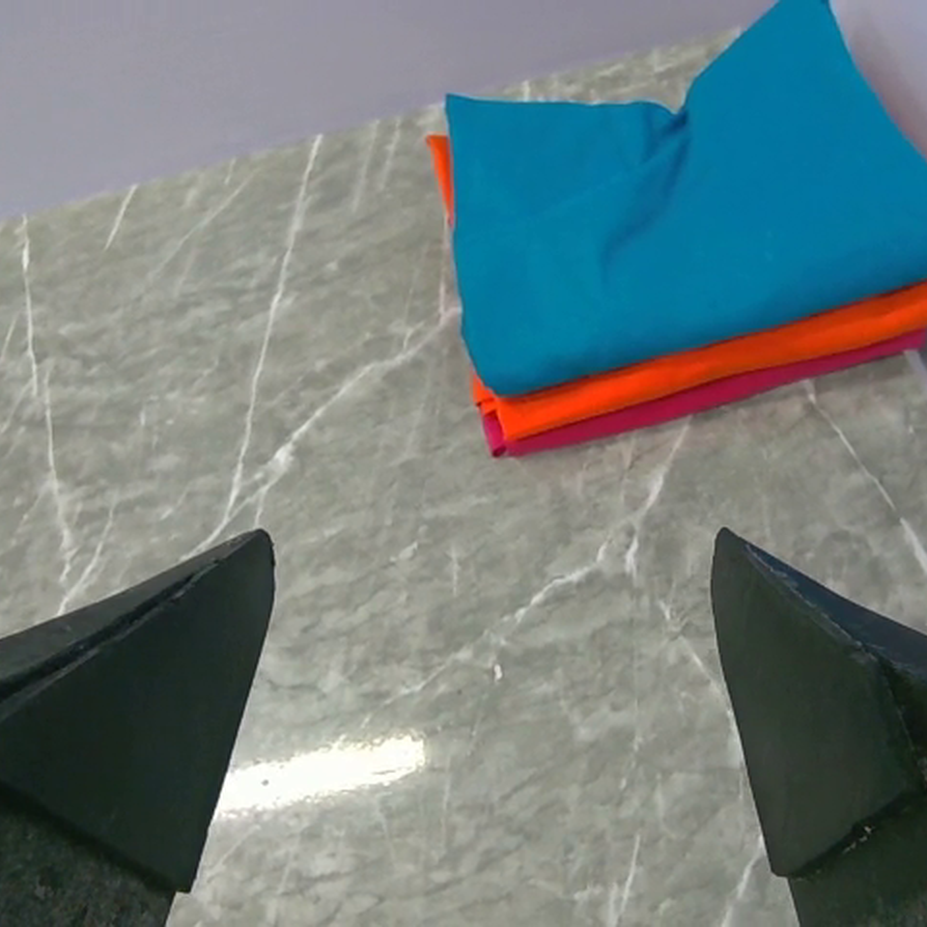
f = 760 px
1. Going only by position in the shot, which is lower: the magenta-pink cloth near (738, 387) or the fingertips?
the fingertips
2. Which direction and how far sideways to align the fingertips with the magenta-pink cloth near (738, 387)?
12.6cm to the right
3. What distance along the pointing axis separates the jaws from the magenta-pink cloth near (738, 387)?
21.7cm
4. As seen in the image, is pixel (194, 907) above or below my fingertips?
below
